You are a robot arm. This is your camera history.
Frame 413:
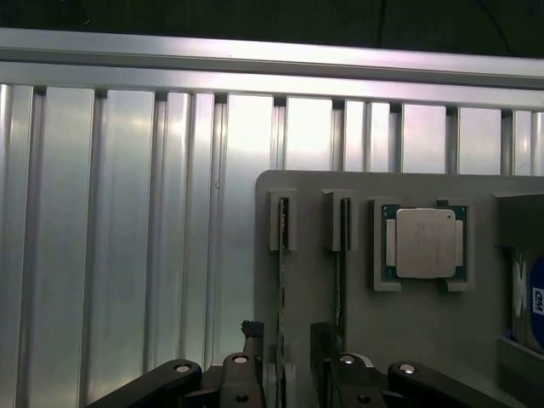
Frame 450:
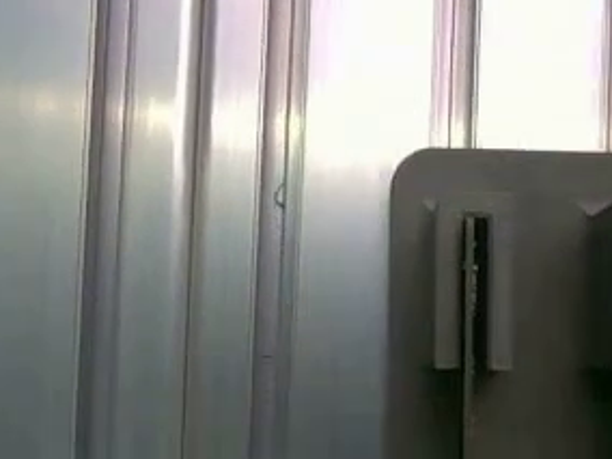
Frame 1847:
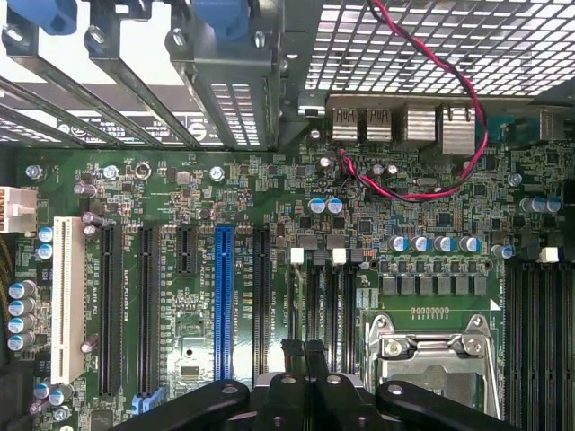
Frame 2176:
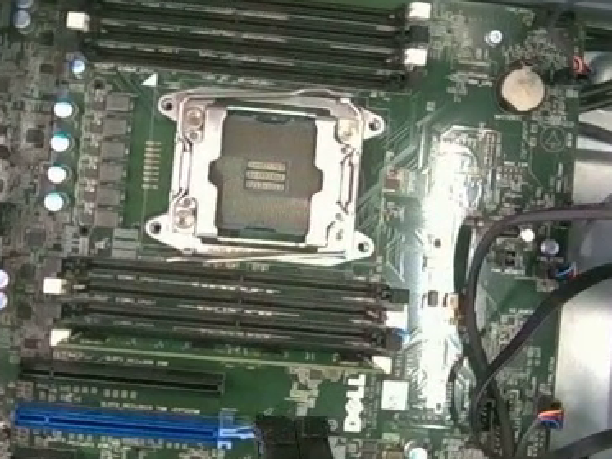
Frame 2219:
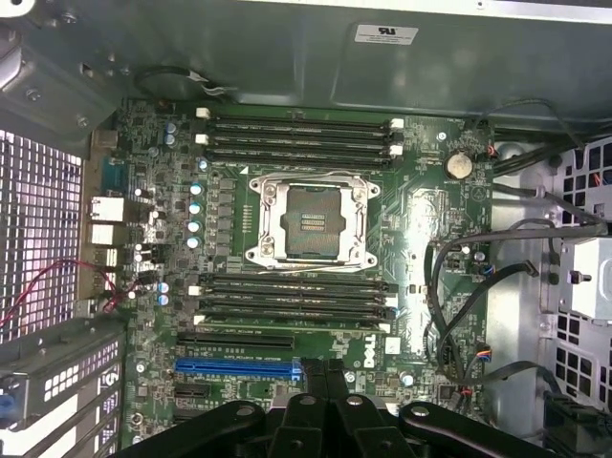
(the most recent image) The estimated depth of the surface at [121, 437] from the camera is 29.6cm.
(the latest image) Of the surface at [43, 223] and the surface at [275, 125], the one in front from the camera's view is the surface at [43, 223].
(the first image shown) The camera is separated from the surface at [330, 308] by 21.3cm.
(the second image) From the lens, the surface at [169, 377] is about 19.7cm away.
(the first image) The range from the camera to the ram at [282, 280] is 20.2cm.
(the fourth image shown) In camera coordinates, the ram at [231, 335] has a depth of 29.5cm.
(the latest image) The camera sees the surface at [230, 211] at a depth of 29.7cm.
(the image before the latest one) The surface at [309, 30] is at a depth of 29.2cm.
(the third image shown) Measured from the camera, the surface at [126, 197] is 19.7cm away.
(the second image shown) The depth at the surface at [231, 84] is 20.7cm.
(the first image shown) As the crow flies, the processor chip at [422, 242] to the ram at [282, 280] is 8.9cm.
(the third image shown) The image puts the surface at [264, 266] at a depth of 19.6cm.
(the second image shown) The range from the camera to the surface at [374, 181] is 19.8cm.
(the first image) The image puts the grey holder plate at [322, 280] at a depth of 21.4cm.
